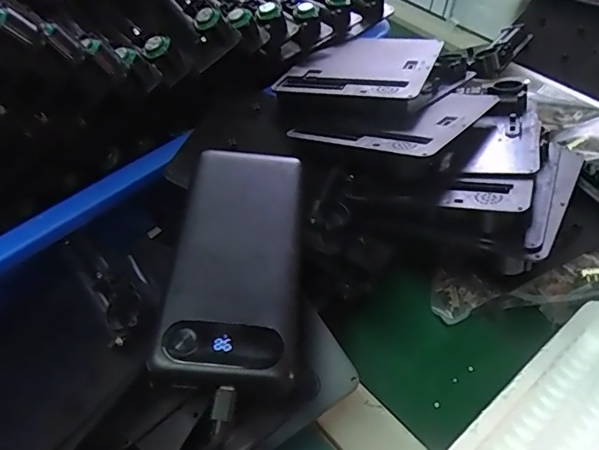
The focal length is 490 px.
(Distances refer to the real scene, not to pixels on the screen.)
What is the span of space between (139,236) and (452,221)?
20.0 centimetres

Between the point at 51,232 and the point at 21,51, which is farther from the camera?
the point at 51,232

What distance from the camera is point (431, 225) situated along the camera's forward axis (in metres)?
0.307

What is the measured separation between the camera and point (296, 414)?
0.880 ft

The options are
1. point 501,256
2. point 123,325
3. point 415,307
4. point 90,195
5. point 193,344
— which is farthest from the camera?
point 415,307

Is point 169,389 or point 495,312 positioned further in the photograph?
point 495,312

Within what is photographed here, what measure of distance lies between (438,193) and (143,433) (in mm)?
220

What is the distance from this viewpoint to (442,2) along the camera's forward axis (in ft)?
2.169

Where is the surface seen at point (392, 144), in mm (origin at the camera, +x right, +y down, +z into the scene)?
(59, -51, 314)

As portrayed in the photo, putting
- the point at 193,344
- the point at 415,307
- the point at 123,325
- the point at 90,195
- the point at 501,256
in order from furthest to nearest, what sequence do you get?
the point at 415,307, the point at 90,195, the point at 501,256, the point at 123,325, the point at 193,344

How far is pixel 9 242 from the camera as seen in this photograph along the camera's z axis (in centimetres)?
29.6

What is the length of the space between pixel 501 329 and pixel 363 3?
32.7cm

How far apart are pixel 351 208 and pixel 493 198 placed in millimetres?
88

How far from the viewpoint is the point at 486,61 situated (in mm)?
458

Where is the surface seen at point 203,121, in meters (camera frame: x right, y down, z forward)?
(-0.072, -0.077, 0.370)

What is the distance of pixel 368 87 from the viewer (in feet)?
1.178

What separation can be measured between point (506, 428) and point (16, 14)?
370 mm

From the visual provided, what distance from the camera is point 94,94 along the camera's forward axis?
1.019 feet

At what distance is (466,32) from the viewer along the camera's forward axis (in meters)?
0.640

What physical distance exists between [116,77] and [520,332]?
13.21 inches

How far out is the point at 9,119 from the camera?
292mm

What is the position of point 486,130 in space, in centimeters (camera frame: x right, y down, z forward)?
(13.6, -6.9, 35.8)
